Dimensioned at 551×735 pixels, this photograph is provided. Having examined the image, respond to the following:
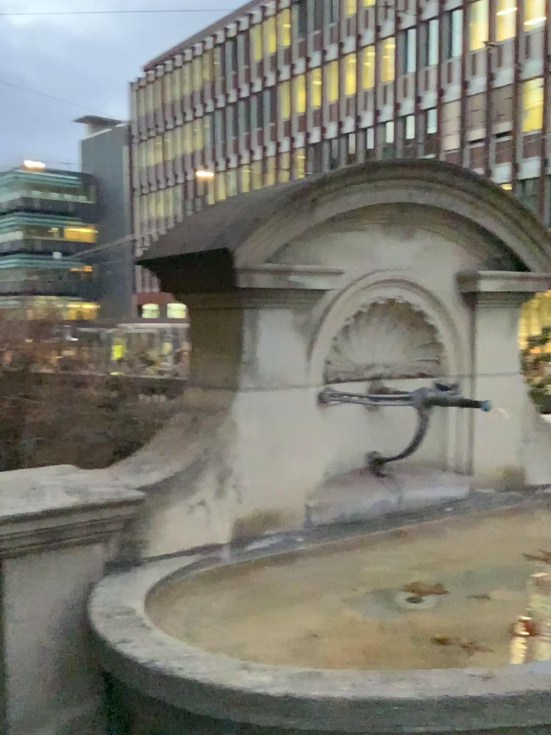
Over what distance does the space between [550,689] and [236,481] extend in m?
1.35

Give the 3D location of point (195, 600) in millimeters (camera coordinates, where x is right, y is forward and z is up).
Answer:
(-281, 2782, -822)

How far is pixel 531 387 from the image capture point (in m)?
3.80

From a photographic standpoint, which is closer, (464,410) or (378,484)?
(378,484)

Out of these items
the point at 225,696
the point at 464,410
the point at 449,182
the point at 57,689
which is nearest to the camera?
the point at 225,696

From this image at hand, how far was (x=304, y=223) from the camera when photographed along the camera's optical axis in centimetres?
298

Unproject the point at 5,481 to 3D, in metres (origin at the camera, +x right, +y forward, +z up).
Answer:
(-0.86, 2.51, -0.36)

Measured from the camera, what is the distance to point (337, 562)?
3.21m

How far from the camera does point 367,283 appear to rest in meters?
3.23

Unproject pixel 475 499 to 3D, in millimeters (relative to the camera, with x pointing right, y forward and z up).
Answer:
(913, 3635, -603)

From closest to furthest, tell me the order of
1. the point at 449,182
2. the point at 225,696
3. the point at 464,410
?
the point at 225,696 → the point at 449,182 → the point at 464,410

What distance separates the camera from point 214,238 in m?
2.75

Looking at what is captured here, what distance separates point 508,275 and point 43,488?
7.36 feet

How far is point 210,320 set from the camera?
2.91 m

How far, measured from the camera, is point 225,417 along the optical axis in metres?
2.86

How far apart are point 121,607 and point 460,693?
931mm

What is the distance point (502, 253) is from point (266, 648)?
1.97 m

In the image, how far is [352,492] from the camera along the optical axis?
10.7 feet

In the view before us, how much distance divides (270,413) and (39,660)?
1163mm

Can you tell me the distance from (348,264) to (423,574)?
1.42 m

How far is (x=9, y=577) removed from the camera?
237cm

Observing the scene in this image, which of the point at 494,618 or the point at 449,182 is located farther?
the point at 494,618
